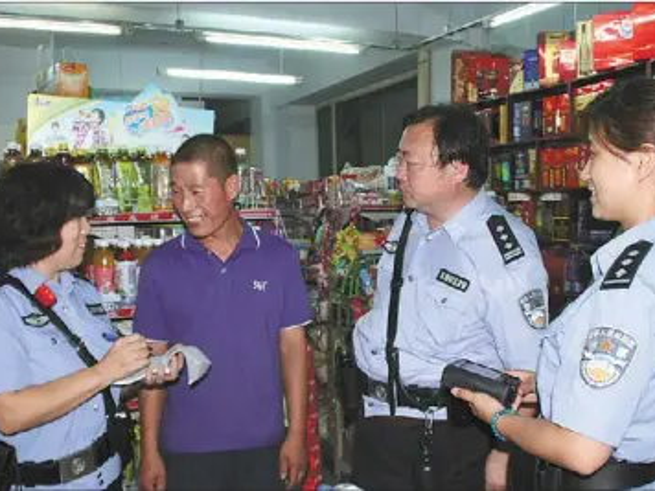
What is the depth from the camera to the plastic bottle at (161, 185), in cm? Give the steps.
Edge pixels: (159, 153), (162, 211)
True size parallel to the image plane ≈ 30.2 cm
Apparent size = √((162 - 159)² + (211 - 153)²) = 58 px
Focal length ≈ 690 px
Distance = focal length · true size / apparent size = 690 · 30.2 / 58 = 359.3 cm
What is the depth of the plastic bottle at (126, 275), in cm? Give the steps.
Edge pixels: (127, 246), (126, 304)
True size parallel to the image plane ≈ 28.6 cm
Apparent size = √((127 - 126)² + (304 - 246)²) = 58 px
Distance = focal length · true size / apparent size = 690 · 28.6 / 58 = 340.2 cm
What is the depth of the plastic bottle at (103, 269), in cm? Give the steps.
Edge pixels: (103, 242), (103, 292)
True size parallel to the image plane ≈ 24.8 cm
Apparent size = 292 - 242 = 50 px
Distance = focal length · true size / apparent size = 690 · 24.8 / 50 = 342.2 cm
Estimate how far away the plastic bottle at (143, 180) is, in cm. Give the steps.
Edge pixels: (143, 154), (144, 212)
True size parallel to the image plane ≈ 29.8 cm
Apparent size = √((144 - 143)² + (212 - 154)²) = 58 px
Distance = focal length · true size / apparent size = 690 · 29.8 / 58 = 354.5 cm
